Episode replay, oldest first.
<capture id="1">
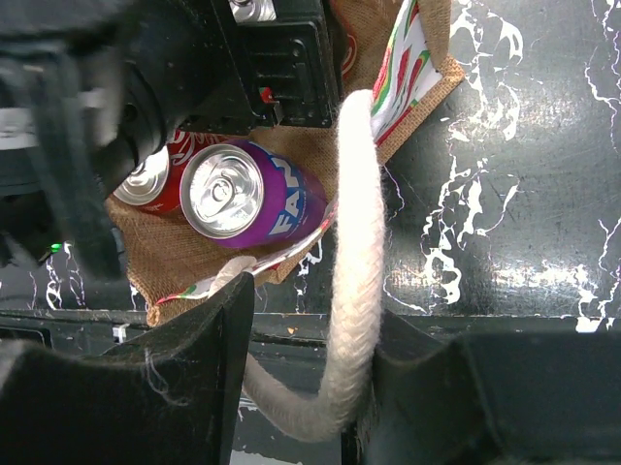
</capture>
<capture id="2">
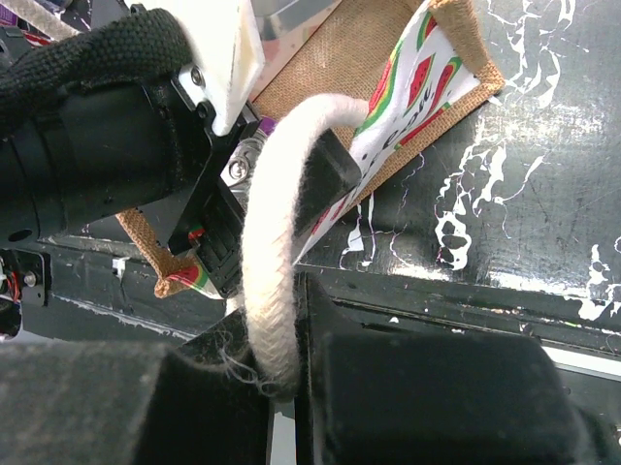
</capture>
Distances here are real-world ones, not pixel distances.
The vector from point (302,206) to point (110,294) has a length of 15.4 inches.
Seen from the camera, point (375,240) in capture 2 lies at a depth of 12.1 inches.
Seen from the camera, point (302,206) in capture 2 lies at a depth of 5.2 inches.
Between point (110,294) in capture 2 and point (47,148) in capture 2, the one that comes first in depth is point (47,148) in capture 2.
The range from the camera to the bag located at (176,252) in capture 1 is 9.4 inches.
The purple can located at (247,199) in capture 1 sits 8.3 inches from the camera.
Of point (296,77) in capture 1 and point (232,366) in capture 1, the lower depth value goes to point (232,366) in capture 1.
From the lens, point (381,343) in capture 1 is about 3.3 inches away.
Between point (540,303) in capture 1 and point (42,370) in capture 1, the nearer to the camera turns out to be point (42,370) in capture 1.
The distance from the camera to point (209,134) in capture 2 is 4.6 inches.
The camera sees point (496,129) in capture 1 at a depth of 10.4 inches.
